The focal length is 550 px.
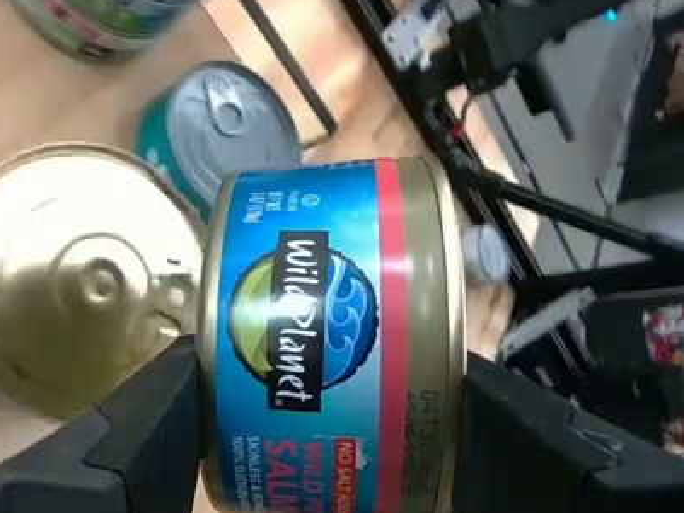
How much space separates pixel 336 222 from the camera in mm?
103

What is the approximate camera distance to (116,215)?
0.546 ft

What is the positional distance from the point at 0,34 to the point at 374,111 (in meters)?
0.512

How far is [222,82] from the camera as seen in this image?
11.03 inches

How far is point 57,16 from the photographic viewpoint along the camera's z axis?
22.7 cm

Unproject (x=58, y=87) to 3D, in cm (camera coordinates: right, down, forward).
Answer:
(-13.2, -7.9, 24.3)

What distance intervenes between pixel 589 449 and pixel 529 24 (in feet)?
2.194

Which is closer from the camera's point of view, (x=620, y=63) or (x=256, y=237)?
(x=256, y=237)

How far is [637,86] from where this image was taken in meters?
5.010

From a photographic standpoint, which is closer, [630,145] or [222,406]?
[222,406]

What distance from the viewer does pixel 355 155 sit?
0.653 m

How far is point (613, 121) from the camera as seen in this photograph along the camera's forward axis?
14.781 feet

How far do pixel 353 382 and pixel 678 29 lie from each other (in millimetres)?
6199

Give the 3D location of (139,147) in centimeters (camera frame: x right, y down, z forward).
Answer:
(-10.2, -5.5, 26.7)

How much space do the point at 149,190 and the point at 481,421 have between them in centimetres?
13.6

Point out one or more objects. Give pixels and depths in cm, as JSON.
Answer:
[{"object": "gold-lidded tin", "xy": [41, 300], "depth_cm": 14.5}, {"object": "blue-labelled tin", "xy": [333, 348], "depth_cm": 9.3}, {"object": "silver-lidded tin", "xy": [220, 115], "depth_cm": 27.6}]

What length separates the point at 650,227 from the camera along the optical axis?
4.089m

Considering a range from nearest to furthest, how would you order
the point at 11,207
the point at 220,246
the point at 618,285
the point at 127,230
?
the point at 220,246, the point at 11,207, the point at 127,230, the point at 618,285
